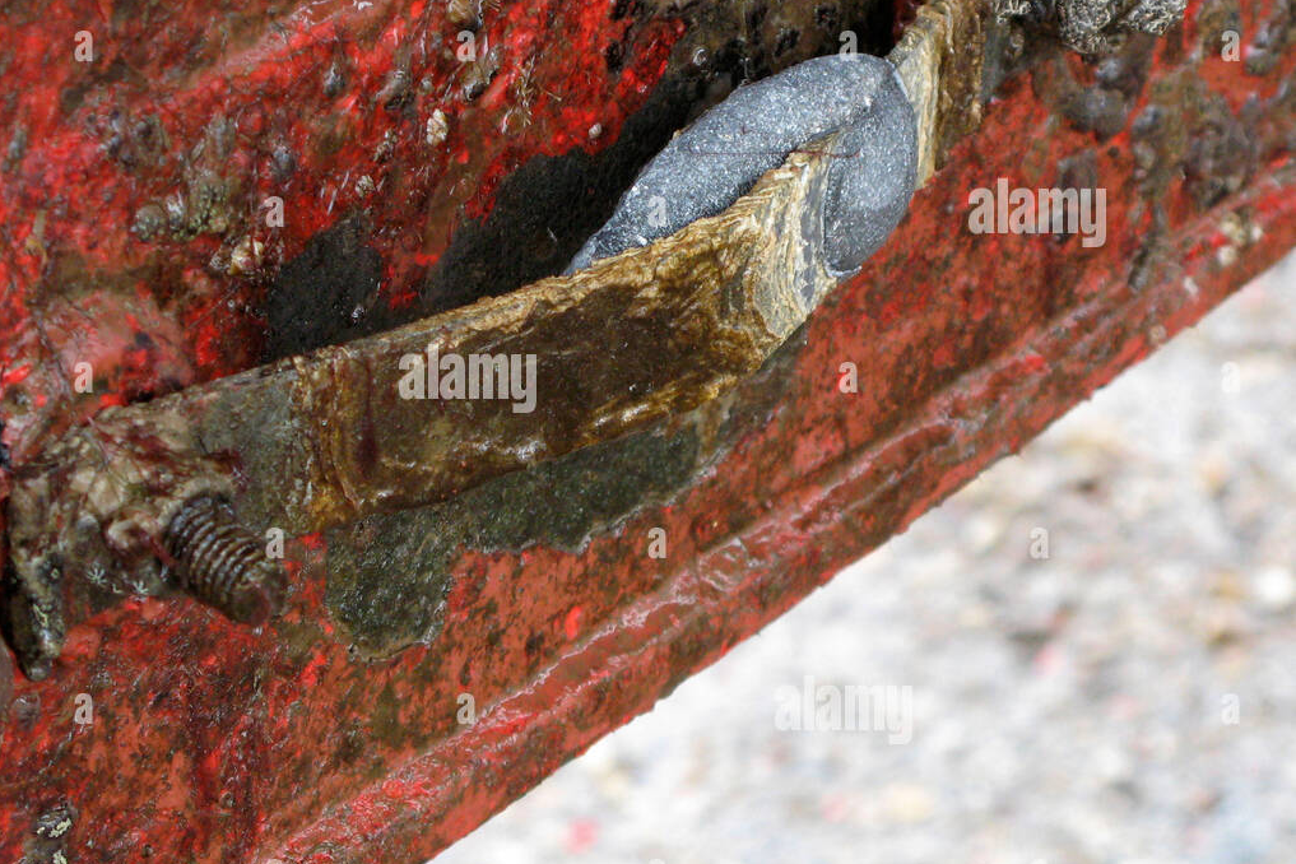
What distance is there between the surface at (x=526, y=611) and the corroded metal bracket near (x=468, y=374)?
14cm
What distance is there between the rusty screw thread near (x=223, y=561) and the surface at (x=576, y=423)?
10cm
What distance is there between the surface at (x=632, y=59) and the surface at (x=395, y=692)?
16cm
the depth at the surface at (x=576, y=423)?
64cm
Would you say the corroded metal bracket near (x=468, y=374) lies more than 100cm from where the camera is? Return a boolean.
false
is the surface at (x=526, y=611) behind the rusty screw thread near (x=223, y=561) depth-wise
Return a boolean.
true
